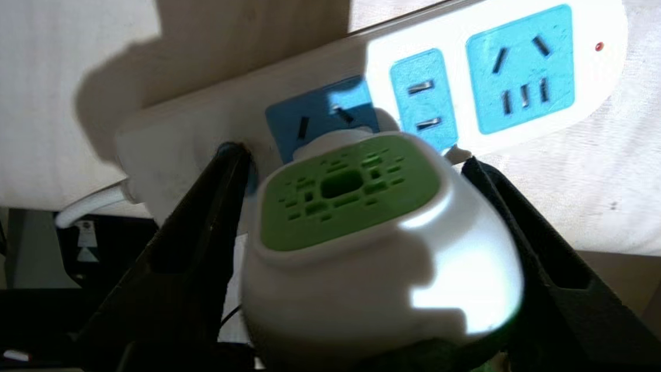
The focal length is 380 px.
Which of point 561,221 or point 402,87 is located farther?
point 561,221

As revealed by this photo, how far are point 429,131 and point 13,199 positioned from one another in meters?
0.18

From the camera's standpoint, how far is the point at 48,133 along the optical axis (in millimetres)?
149

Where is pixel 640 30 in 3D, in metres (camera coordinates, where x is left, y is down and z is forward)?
(-0.129, -0.065, 0.157)

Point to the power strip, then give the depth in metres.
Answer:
(492,68), 0.140 metres

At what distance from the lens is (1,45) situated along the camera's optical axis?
0.439ft

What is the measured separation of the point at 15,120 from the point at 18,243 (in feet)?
2.60

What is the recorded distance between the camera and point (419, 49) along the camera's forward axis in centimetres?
13.5

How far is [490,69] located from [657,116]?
0.10 meters

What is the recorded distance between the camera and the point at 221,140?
141mm

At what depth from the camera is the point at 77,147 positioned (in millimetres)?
153

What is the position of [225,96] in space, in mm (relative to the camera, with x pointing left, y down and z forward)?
(38, -32, 135)

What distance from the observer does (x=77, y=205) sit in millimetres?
160

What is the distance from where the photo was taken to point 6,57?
13.6 centimetres

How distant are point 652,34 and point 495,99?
0.08 metres

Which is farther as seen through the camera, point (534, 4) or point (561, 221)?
point (561, 221)

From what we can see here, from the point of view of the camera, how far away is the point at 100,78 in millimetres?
142

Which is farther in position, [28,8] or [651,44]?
[651,44]
